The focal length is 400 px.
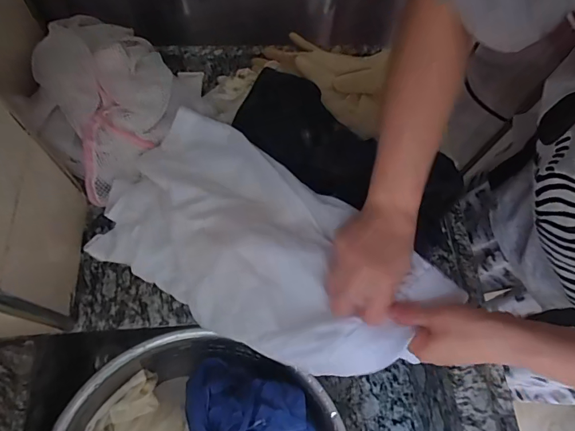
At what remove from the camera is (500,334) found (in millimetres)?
359

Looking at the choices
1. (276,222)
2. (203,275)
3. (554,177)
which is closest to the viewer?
(554,177)

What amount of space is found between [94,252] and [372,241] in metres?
0.317

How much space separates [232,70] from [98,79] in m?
0.186

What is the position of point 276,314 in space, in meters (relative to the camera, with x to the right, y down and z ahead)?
(-0.011, 0.106, 0.428)

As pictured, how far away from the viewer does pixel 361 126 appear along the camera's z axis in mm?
559

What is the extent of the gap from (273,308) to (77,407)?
0.269 meters

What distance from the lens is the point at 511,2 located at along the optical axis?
31.0 centimetres

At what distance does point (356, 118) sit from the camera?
564mm

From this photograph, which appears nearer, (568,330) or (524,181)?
(568,330)

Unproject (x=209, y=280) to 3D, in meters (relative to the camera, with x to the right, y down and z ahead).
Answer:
(-0.083, 0.069, 0.425)

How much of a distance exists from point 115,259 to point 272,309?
0.626 feet

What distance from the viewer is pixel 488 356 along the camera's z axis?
0.365 metres

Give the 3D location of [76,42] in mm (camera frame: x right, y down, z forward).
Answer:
(-267, -218, 507)

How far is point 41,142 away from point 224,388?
0.359 meters

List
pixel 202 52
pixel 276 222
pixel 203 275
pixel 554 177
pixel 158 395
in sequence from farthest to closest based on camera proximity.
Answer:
pixel 202 52 > pixel 158 395 > pixel 276 222 > pixel 203 275 > pixel 554 177

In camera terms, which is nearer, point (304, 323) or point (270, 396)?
point (304, 323)

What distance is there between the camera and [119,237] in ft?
1.511

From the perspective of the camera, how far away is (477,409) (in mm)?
448

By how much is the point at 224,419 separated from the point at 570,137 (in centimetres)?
46.4

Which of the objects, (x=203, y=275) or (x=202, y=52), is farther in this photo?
(x=202, y=52)

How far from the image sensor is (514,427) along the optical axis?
432mm

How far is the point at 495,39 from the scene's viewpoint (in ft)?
1.102
